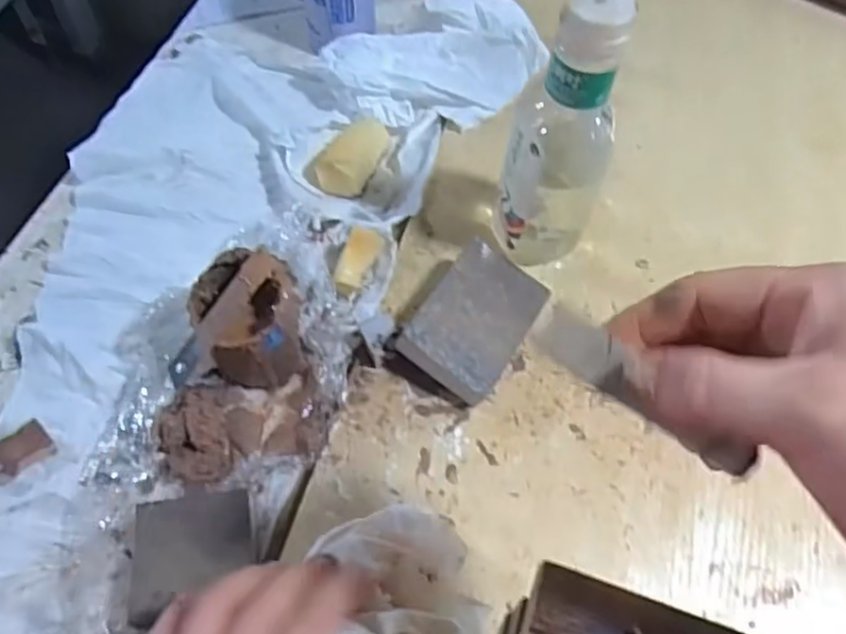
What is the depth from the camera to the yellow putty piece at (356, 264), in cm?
51.9
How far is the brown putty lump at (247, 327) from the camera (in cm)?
46.7
